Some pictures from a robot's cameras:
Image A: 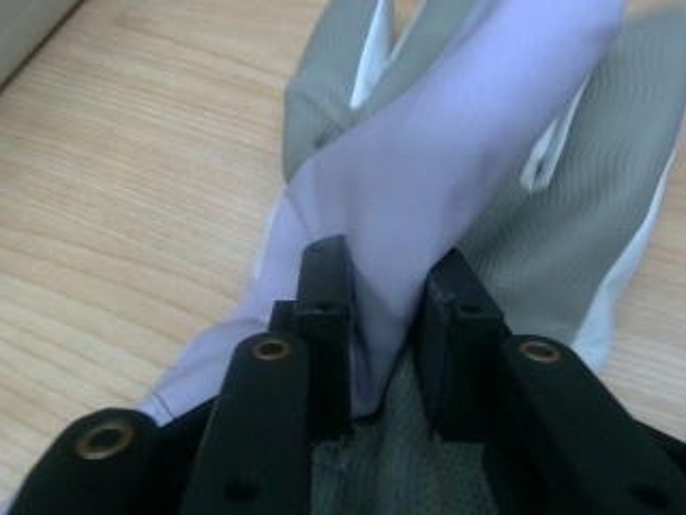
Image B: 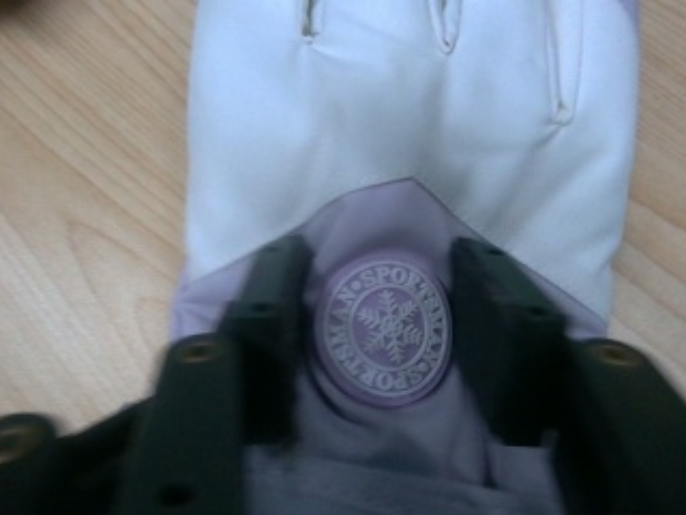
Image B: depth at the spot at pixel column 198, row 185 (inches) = 4
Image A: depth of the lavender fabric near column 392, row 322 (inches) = 4
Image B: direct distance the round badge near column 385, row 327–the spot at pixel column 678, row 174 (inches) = 4
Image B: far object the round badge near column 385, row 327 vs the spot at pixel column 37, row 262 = spot at pixel column 37, row 262
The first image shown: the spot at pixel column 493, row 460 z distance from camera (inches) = 3
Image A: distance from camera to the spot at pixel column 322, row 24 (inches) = 6
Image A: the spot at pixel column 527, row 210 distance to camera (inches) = 4
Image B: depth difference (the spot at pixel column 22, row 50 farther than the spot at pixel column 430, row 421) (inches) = 2
